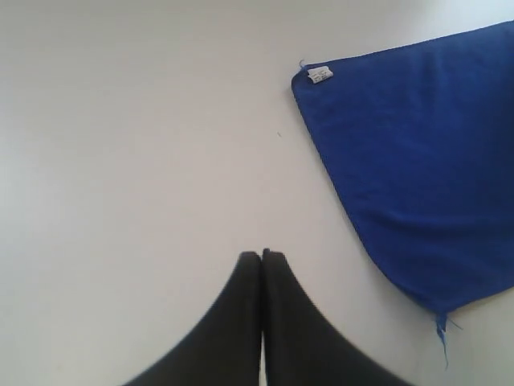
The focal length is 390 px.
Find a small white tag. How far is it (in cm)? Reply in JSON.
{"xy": [318, 74], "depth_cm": 46.2}
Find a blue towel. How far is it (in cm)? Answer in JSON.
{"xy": [409, 124], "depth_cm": 42.6}
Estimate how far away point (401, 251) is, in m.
0.360
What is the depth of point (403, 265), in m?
0.353
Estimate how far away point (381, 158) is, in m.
0.407
